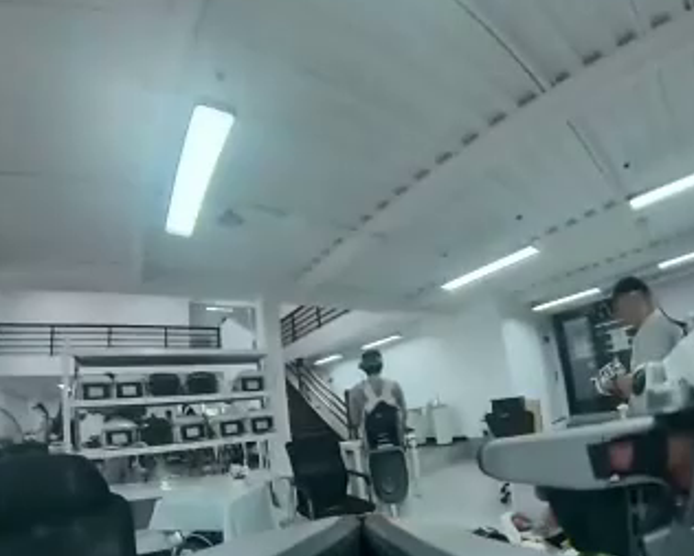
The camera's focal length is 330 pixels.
### distance pixel (539,295) and pixel (233,236)
A: 3.02 meters
B: 4.87 meters
B: 4.87 meters

### Distance, pixel (644,165) to pixel (471,223)?
A: 1.77 meters
B: 1.07 meters
A: 1.77 meters

### I need to know if pixel (345,119) is closer than 4 meters to the camera.
A: No
B: Yes
B: Yes

